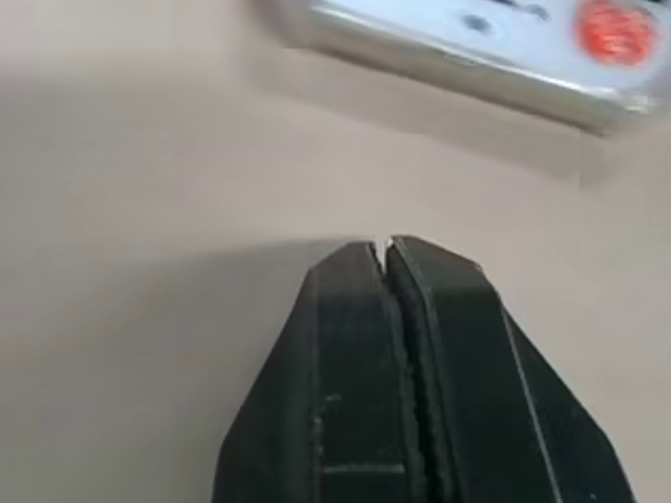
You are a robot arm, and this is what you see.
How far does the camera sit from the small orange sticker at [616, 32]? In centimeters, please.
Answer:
~11.4 cm
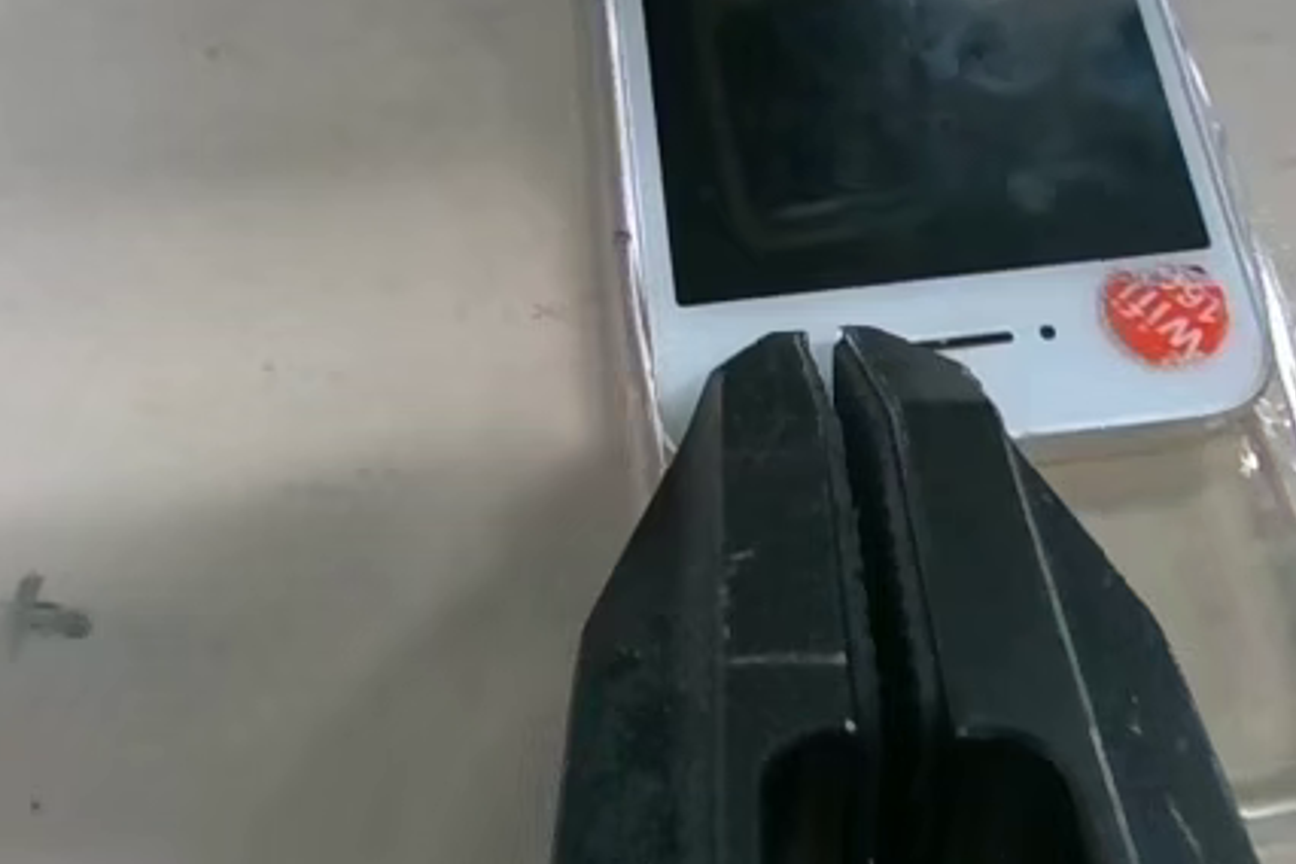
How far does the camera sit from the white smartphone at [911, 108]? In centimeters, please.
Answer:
~11.3 cm
